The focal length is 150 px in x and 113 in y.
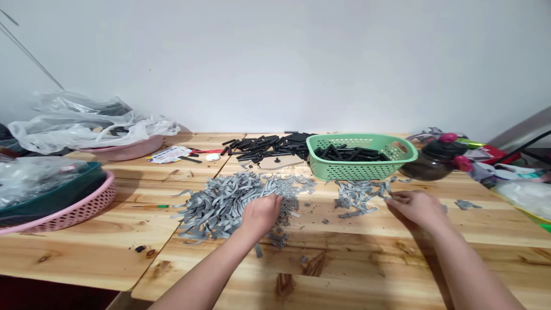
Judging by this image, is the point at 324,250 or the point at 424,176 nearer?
the point at 324,250

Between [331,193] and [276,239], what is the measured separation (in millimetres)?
212

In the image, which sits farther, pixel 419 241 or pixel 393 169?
pixel 393 169

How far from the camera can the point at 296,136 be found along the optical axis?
2.454 feet

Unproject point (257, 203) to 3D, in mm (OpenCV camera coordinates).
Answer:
(-37, 133, 307)

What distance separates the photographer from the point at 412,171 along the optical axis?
47.0 cm

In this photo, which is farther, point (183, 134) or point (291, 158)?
point (183, 134)

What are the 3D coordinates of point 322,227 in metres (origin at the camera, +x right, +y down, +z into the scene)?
(0.106, 0.217, 0.333)

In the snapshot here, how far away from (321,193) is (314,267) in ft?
0.712

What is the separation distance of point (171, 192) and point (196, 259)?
0.263m

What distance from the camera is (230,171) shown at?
538mm

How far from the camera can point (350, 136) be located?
0.536 metres

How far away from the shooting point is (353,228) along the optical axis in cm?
32.7

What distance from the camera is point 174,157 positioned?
646mm

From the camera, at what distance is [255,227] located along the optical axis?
26.7 centimetres

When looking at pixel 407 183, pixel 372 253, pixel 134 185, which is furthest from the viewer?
pixel 134 185

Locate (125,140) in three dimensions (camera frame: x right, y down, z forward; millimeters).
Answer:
(-520, -68, 542)

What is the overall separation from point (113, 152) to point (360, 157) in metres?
0.890

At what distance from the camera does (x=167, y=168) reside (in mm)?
580

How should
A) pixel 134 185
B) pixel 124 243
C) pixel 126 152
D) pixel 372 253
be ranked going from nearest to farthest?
pixel 372 253
pixel 124 243
pixel 134 185
pixel 126 152

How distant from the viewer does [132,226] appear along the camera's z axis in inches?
14.23

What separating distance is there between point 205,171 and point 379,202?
1.800 ft

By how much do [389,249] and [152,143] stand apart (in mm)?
913
